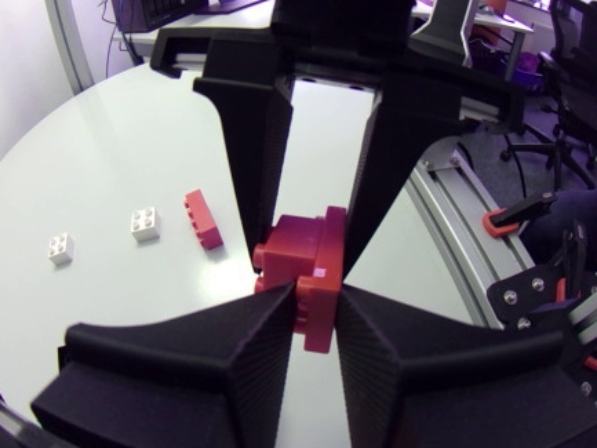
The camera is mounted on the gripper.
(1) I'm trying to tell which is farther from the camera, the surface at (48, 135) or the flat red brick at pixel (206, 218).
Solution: surface at (48, 135)
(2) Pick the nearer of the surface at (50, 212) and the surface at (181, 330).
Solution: surface at (181, 330)
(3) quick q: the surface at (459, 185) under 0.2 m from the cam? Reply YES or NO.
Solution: NO
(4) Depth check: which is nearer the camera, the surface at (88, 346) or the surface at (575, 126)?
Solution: surface at (88, 346)
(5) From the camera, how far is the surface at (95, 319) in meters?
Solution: 0.275
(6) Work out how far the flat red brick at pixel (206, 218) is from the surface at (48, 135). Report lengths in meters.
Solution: 0.555
